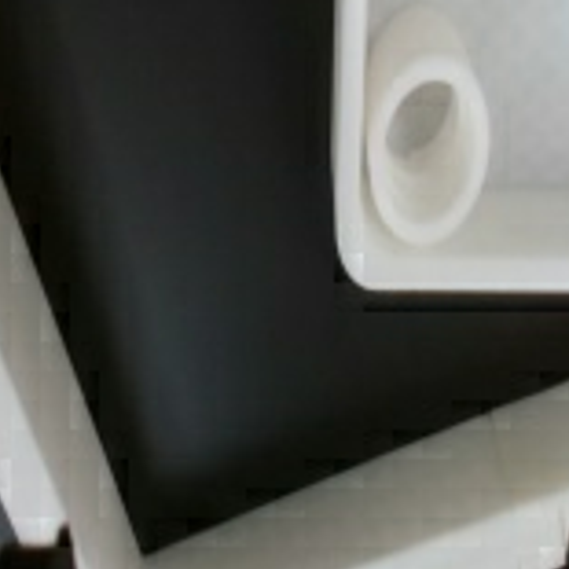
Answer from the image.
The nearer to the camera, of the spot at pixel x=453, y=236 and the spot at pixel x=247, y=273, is the spot at pixel x=453, y=236.
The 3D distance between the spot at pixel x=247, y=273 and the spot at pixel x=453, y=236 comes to 74 millimeters.
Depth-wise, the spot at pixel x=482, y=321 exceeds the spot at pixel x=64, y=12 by 31 millimeters.
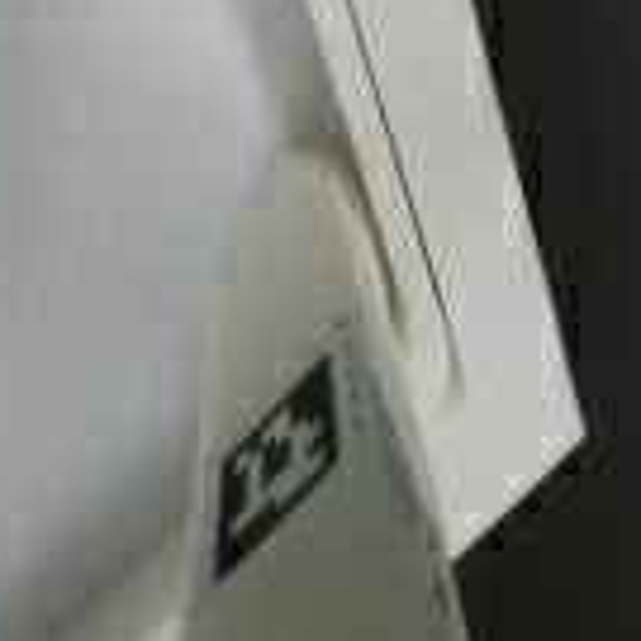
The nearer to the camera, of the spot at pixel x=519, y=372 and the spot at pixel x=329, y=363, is the spot at pixel x=329, y=363.
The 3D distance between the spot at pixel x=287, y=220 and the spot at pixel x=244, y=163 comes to 26 millimeters.
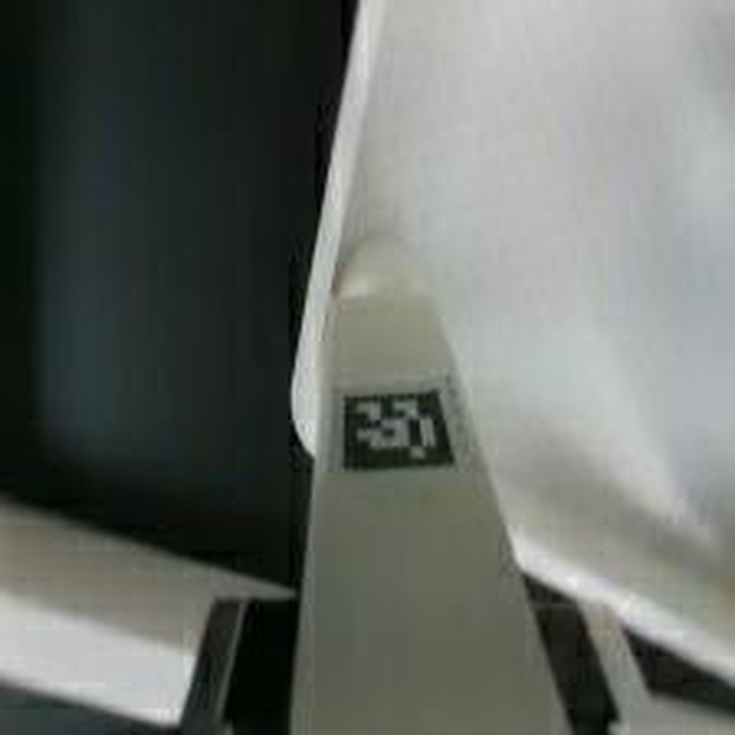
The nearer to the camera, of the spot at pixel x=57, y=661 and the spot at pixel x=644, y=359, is the spot at pixel x=57, y=661.
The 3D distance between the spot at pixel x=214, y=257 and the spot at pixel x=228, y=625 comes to 124 millimeters.
